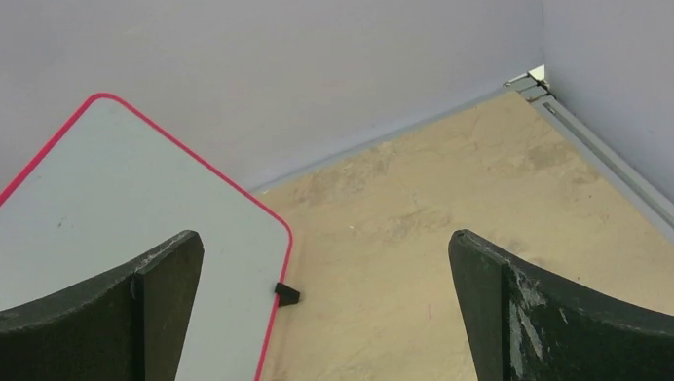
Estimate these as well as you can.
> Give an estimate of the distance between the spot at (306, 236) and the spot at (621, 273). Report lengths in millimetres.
about 353 millimeters
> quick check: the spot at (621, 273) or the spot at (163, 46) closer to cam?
the spot at (621, 273)
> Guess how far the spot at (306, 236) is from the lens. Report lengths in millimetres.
about 569 millimeters
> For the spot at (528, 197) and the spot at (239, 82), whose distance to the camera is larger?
the spot at (239, 82)
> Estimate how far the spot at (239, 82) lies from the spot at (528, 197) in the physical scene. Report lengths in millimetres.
about 411 millimeters
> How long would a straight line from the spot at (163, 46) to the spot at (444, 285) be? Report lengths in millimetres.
about 465 millimeters
